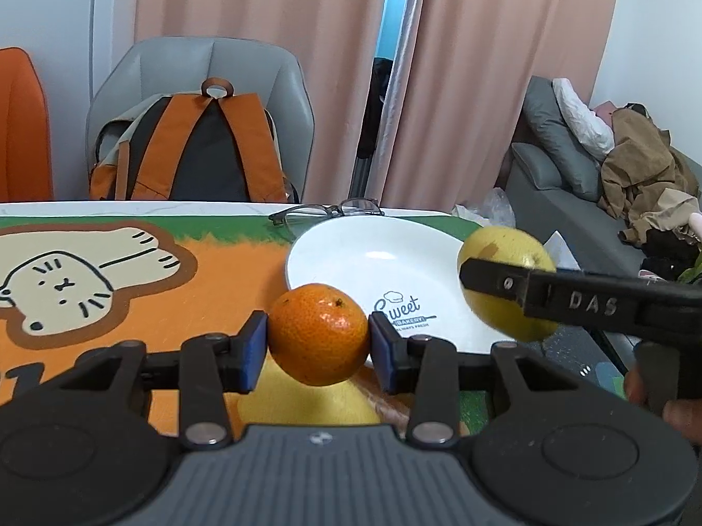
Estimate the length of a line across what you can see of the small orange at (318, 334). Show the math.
Actual span ≈ 3.7 cm
Endpoints: (318, 283), (318, 385)
Span in the image = 385 - 283 = 102 px
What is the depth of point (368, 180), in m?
1.769
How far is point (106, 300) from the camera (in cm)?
28.7
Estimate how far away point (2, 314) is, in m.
0.239
